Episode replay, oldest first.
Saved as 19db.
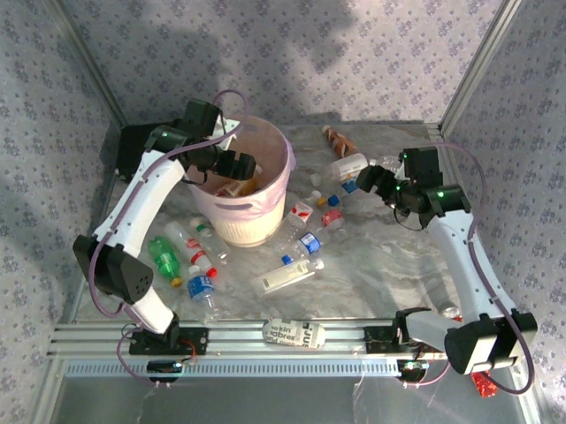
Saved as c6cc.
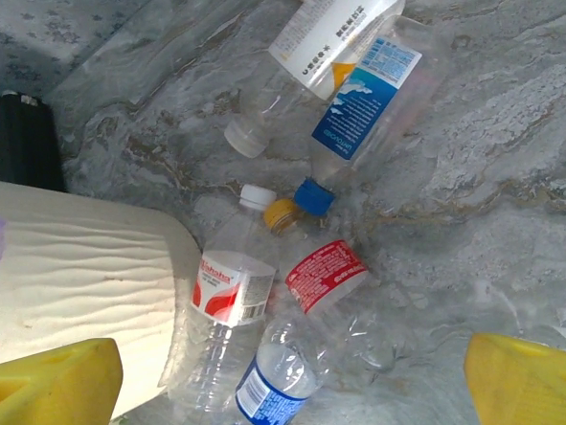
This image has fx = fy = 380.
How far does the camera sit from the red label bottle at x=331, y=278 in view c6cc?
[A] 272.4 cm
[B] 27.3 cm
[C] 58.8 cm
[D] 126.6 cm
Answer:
[B]
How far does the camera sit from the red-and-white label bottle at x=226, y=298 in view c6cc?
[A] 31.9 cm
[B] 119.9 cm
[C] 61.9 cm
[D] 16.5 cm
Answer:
[A]
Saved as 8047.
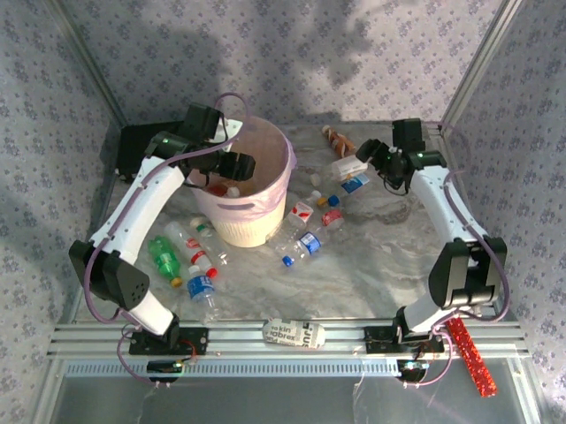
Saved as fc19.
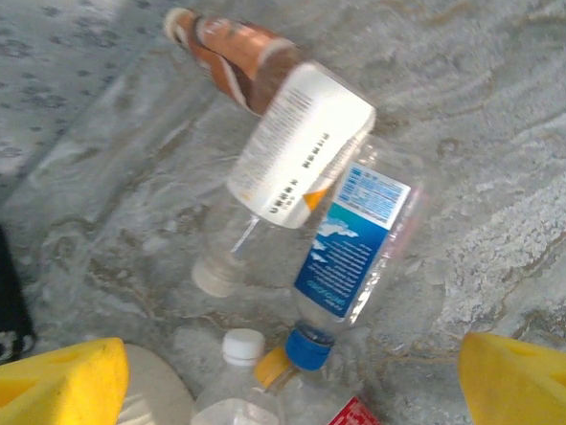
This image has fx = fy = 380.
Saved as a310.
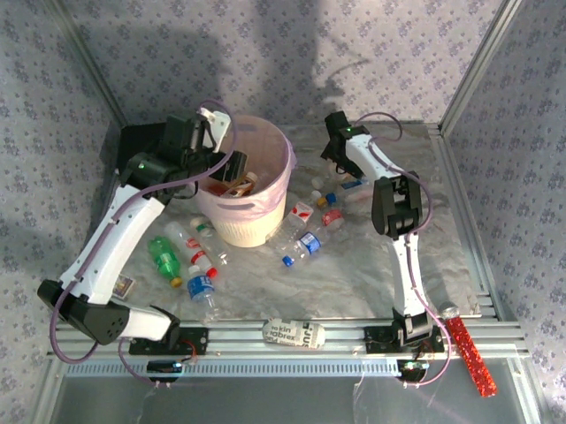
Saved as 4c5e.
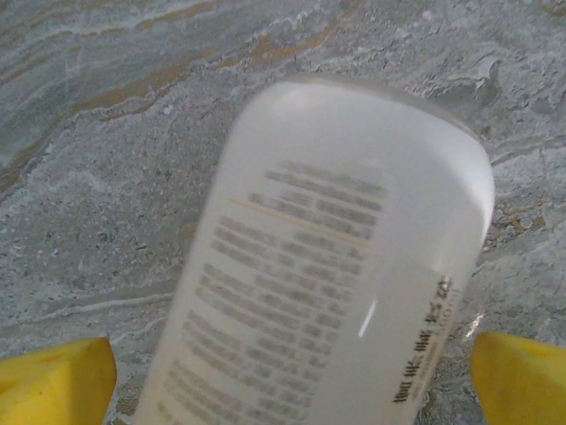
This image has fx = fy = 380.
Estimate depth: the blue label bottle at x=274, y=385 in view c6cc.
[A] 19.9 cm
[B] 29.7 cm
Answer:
[B]
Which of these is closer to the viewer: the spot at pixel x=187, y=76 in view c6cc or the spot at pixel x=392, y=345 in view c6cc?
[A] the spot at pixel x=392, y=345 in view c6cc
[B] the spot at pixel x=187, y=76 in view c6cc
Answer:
[A]
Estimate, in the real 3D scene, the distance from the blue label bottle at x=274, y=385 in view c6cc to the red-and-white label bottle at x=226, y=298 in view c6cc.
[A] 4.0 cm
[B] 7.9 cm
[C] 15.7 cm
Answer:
[B]
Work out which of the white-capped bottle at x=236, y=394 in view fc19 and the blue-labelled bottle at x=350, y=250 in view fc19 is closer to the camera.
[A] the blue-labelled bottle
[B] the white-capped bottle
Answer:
[A]
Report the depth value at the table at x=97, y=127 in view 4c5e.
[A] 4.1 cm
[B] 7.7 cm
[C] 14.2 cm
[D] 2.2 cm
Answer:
[C]
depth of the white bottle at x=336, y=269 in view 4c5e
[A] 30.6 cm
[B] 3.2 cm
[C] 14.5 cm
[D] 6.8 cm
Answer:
[D]
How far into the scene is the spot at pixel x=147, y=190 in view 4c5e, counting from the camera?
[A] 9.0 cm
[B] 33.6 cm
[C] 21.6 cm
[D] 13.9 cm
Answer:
[D]
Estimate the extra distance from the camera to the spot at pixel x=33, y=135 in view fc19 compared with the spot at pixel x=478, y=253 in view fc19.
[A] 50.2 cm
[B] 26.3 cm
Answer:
[B]
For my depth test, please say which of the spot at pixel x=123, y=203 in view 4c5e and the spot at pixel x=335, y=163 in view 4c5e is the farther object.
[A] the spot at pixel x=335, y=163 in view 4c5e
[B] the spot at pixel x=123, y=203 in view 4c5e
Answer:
[B]
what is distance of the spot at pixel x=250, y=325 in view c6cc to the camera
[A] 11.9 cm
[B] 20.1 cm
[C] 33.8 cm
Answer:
[C]
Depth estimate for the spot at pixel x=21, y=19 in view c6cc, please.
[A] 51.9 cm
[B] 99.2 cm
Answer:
[A]
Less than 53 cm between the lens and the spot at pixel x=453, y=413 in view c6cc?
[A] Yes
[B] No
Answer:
[A]
